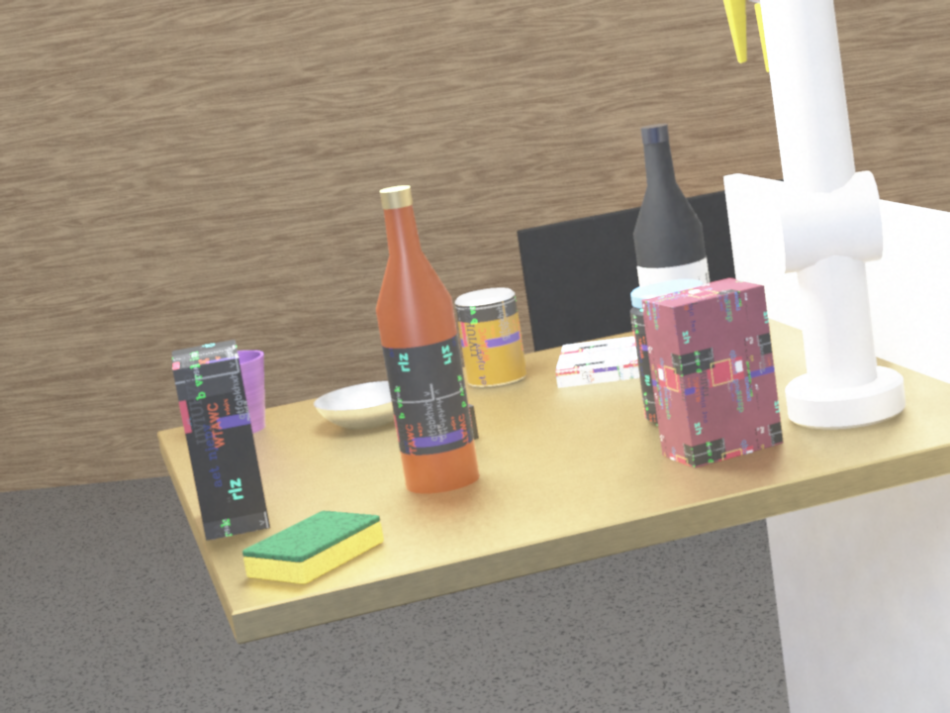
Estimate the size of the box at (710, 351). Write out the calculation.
Real size ≈ 17.0 cm
Edge pixels: (701, 285), (725, 459)
Size in pixels = √((725 − 701)² + (459 − 285)²) = 176 px
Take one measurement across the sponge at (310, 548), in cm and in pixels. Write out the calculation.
Real size ≈ 12.9 cm
Edge pixels: (252, 578), (378, 515)
Size in pixels = √((378 − 252)² + (578 − 515)²) = 141 px
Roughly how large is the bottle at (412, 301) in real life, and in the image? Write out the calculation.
Real size ≈ 30.4 cm
Edge pixels: (394, 187), (444, 491)
Size in pixels = √((444 − 394)² + (491 − 187)²) = 308 px
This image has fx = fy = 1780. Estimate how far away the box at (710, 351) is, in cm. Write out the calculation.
Depth = focal length × real size ÷ size in pixels = 1780 × 17.0 ÷ 176 = 171.9 cm
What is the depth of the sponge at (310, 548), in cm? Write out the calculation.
Depth = focal length × real size ÷ size in pixels = 1780 × 12.9 ÷ 141 = 162.9 cm
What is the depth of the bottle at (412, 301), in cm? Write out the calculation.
Depth = focal length × real size ÷ size in pixels = 1780 × 30.4 ÷ 308 = 175.7 cm
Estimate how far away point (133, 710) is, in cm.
379.7
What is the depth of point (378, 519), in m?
1.629
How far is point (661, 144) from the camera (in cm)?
192.9
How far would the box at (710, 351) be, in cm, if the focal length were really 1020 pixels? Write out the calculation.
Depth = focal length × real size ÷ size in pixels = 1020 × 17.0 ÷ 176 = 98.5 cm
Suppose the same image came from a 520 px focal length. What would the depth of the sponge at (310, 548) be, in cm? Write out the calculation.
Depth = focal length × real size ÷ size in pixels = 520 × 12.9 ÷ 141 = 47.6 cm
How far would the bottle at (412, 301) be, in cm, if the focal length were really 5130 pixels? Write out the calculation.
Depth = focal length × real size ÷ size in pixels = 5130 × 30.4 ÷ 308 = 506.3 cm
